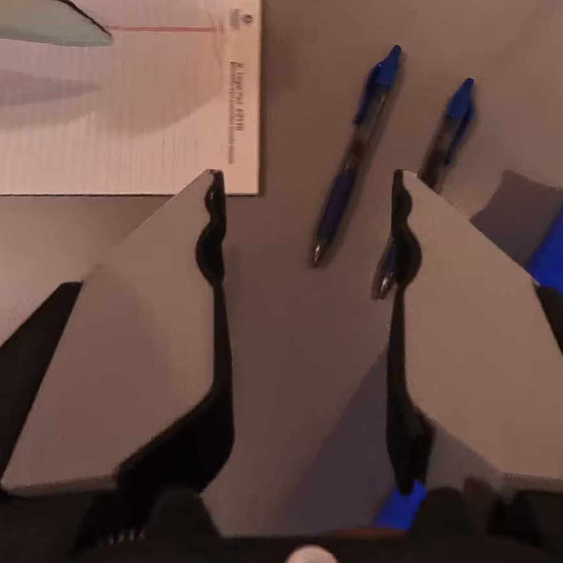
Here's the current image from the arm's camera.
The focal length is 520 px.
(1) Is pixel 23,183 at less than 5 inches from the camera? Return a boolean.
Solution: False
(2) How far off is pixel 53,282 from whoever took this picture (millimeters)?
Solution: From the viewpoint of this photo, pixel 53,282 is 296 millimeters away.
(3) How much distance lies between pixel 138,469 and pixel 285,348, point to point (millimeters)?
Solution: As the crow flies, pixel 138,469 to pixel 285,348 is 227 millimeters.
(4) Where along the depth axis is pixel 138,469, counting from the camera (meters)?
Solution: In camera coordinates, pixel 138,469 has a depth of 0.068 meters.
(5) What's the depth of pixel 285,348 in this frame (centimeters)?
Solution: The estimated depth of pixel 285,348 from the camera is 29.4 centimeters.
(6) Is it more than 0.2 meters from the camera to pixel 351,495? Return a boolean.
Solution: True
